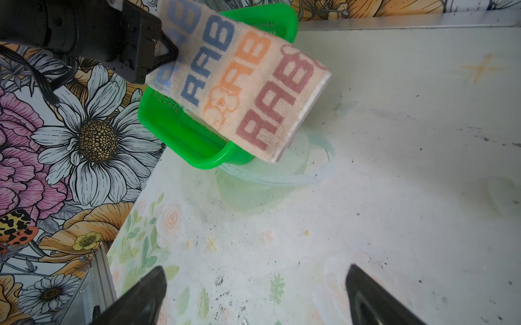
- I'm the arm. In my wrist camera, how far is the lettered towel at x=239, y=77 above or below where I'm pointing?
- Up: 8.4 centimeters.
- How far forward is the lettered towel, measured from the fingertips along where the gripper points?
- 19.5 centimeters.
- Check whether the lettered towel lies right of the TCP. (yes/no)
- No.
